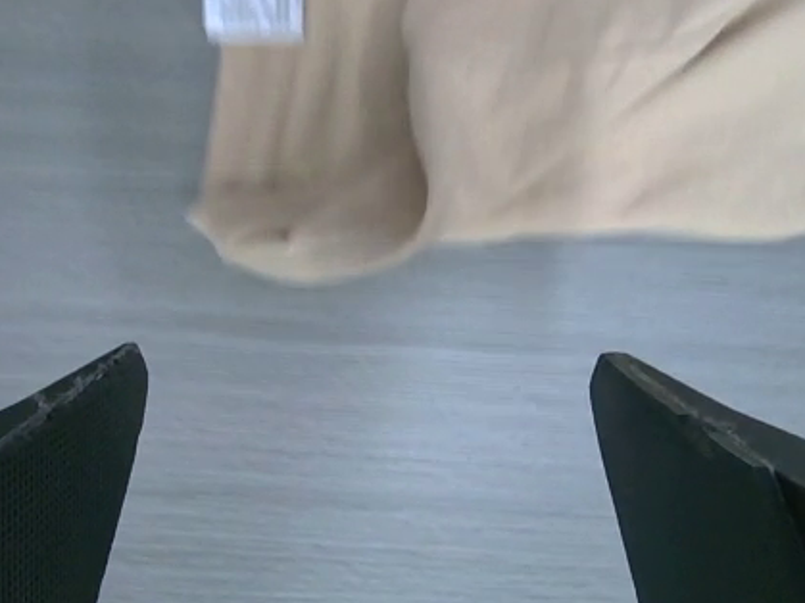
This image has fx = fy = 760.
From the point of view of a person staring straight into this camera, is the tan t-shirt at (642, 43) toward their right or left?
left

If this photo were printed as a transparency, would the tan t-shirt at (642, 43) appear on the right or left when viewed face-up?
right

